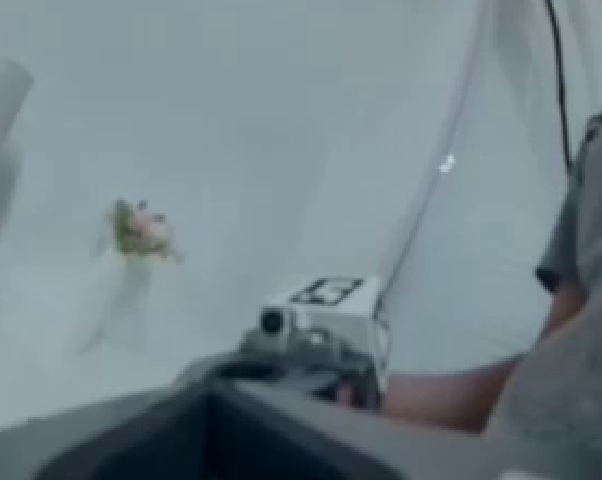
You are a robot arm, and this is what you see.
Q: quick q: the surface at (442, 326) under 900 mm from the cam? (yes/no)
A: yes
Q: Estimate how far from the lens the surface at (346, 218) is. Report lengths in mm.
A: 839 mm
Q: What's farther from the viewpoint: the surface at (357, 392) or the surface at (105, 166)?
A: the surface at (105, 166)
